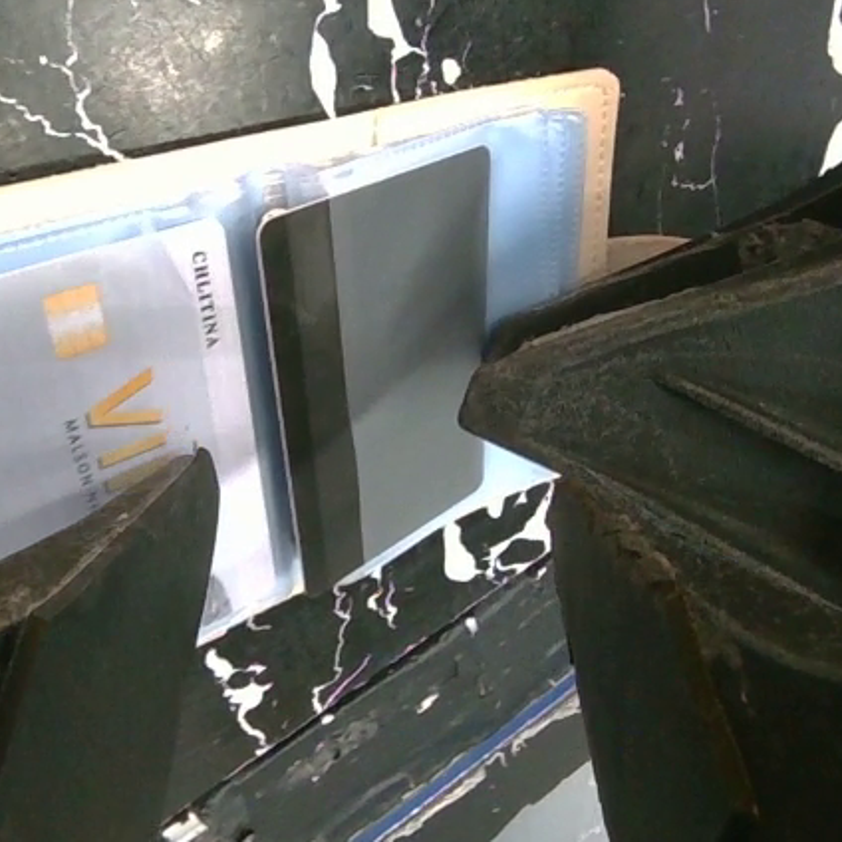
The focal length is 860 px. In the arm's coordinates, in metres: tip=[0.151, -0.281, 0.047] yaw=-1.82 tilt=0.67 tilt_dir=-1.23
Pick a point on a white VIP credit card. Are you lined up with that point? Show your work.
White VIP credit card: pixel (44, 346)
Where the gripper would land if it went straight down: (316, 420)
Gap right in the picture: about -0.044 m
Gap up in the picture: about 0.027 m
Picture right, in the arm's axes = (cos(yaw), sin(yaw)) = (cos(-1.82), sin(-1.82)) = (-0.247, -0.969)
Picture up, in the arm's axes = (-sin(yaw), cos(yaw)) = (0.969, -0.247)
Move = gap right * picture right + gap up * picture up = -0.044 * (-0.247, -0.969) + 0.027 * (0.969, -0.247) = (0.037, 0.036) m
New position = tip + move = (0.151, -0.281) + (0.037, 0.036) = (0.188, -0.245) m
Distance to move = sqrt(0.037^2 + 0.036^2) = 0.052 m
Lined up (within 0.02 m)? 0.052 >= 0.02, so no
